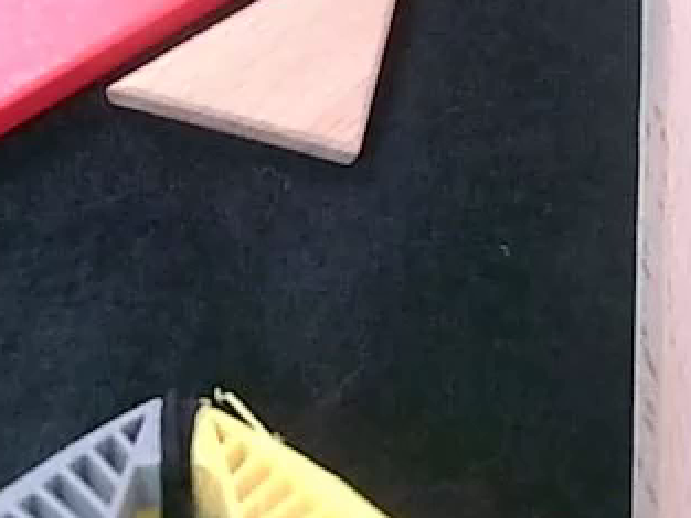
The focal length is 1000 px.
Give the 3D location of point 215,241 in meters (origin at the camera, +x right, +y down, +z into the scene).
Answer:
(-0.017, -0.002, 0.133)

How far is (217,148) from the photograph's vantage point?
0.14 metres

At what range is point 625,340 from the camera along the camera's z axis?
0.14 m

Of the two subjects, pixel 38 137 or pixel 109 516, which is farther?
pixel 38 137

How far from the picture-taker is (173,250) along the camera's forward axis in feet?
0.43

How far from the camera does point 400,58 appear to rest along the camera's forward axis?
0.463 ft

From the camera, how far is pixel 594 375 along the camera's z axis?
0.14 metres

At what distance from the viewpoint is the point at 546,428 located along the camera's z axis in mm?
138

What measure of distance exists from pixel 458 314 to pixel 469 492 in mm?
24

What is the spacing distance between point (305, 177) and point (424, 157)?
0.055 ft

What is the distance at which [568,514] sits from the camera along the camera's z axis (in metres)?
0.14

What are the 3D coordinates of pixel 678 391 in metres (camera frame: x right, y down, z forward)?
(0.043, 0.017, 0.137)

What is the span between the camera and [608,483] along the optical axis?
13.8cm

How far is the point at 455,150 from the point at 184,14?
41 mm

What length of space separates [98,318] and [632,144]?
7.7cm

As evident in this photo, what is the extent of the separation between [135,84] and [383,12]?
3.4cm

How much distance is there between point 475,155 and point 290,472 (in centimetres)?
5.4

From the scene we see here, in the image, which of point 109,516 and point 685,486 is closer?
point 109,516

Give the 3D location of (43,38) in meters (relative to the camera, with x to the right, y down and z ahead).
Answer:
(-0.038, -0.028, 0.125)

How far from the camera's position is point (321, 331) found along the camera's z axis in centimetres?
13.4
